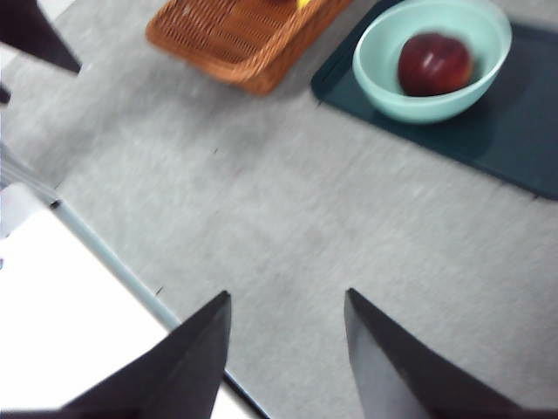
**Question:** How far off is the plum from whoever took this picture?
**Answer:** Relative to the camera, the plum sits at a depth of 320 millimetres.

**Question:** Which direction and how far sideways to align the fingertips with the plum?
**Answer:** Measured sideways from the fingers, the position of the plum is 119 millimetres right.

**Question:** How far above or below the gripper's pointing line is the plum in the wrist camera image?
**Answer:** In the end effector's frame, the plum's up/down displacement from the approach line is 65 millimetres up.

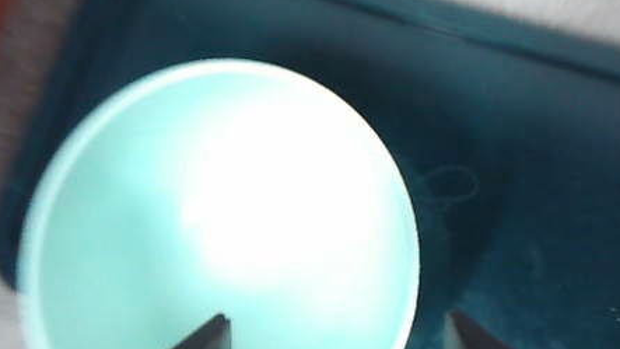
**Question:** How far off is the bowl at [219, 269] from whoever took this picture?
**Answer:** Relative to the camera, the bowl at [219, 269] sits at a depth of 240 millimetres.

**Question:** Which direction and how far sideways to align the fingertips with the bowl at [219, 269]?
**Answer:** Measured sideways from the fingers, the position of the bowl at [219, 269] is 45 millimetres left.

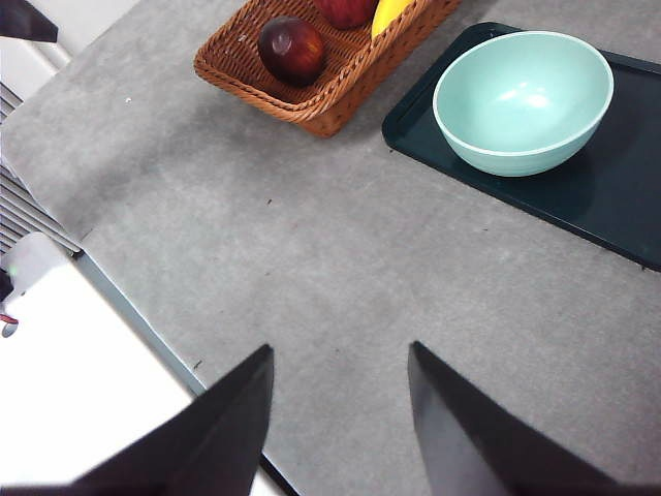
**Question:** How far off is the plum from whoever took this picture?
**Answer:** Relative to the camera, the plum sits at a depth of 452 millimetres.

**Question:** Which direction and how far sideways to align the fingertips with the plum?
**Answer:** Measured sideways from the fingers, the position of the plum is 45 millimetres left.

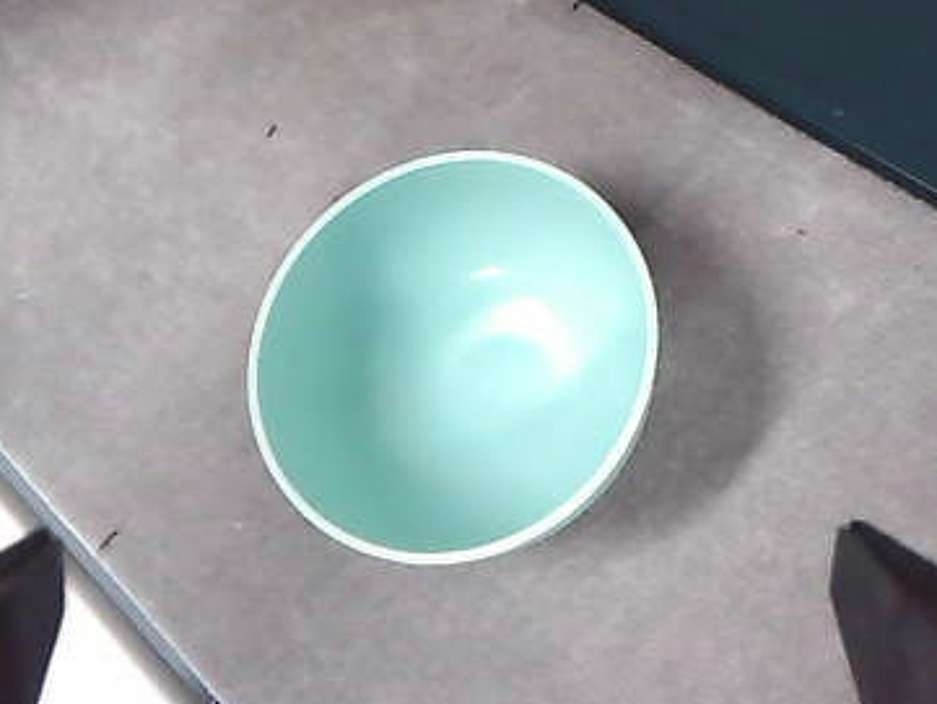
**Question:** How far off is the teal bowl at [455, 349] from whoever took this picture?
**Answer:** Relative to the camera, the teal bowl at [455, 349] sits at a depth of 378 millimetres.

